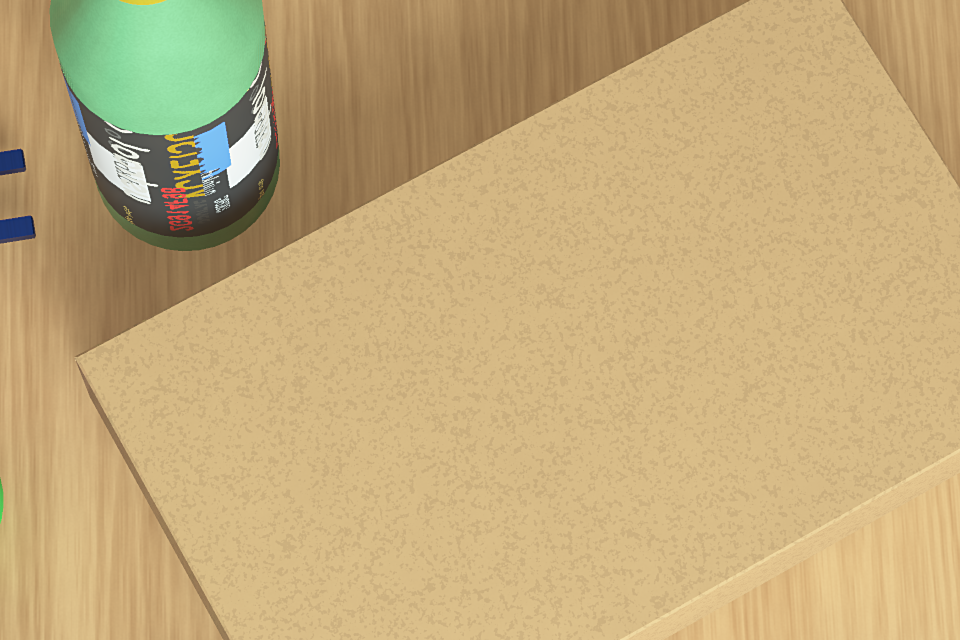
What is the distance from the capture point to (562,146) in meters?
0.943

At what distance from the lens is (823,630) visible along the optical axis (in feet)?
3.139

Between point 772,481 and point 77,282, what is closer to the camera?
point 772,481

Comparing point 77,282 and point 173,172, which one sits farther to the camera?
point 77,282

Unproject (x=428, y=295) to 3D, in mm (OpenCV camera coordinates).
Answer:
(-15, -7, 930)

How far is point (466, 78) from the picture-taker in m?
1.002

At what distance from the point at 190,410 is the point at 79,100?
0.328 ft

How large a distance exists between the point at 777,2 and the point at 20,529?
0.281 m

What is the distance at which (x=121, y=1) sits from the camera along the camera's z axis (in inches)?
32.54

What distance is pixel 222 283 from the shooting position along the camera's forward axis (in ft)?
3.048

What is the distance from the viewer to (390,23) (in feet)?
3.300

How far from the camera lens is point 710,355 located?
0.927 metres

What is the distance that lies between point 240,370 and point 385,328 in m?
0.044

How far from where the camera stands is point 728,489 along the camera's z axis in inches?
36.07

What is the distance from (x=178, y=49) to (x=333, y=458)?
0.140 m

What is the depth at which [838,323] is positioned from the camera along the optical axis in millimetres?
930

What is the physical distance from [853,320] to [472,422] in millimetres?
117

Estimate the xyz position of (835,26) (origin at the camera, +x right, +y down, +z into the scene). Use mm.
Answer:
(108, -89, 956)

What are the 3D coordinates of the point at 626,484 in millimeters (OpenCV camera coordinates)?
(43, 48, 916)

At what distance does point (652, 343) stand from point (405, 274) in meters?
0.076
